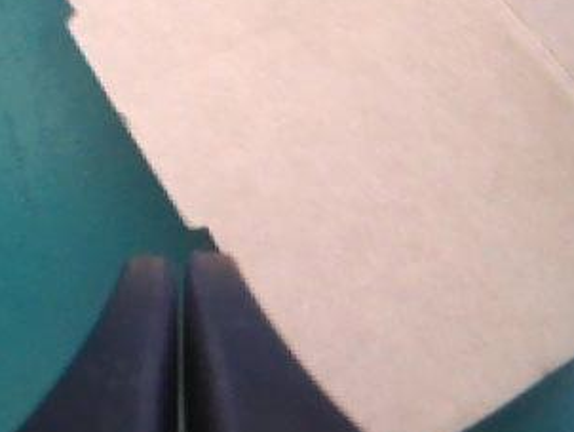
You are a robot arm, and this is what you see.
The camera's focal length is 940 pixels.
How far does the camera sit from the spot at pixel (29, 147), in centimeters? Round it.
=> I'd estimate 27cm.
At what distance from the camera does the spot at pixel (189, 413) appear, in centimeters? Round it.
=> About 11cm.
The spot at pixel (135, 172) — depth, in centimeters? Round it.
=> Depth: 26cm.
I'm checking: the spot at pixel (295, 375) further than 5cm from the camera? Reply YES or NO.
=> YES
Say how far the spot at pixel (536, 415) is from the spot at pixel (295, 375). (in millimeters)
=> About 158mm.
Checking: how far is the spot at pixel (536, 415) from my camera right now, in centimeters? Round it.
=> About 24cm from the camera.
